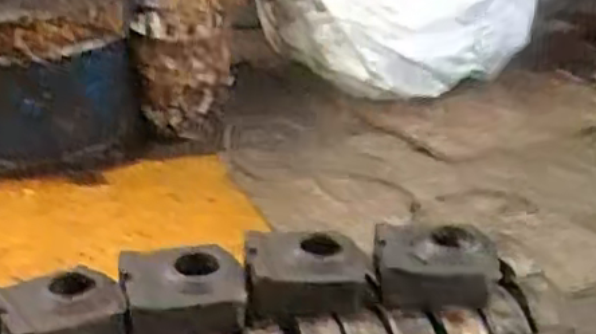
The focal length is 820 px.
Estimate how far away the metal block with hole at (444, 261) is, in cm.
132.4
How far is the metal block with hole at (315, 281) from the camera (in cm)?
132.0
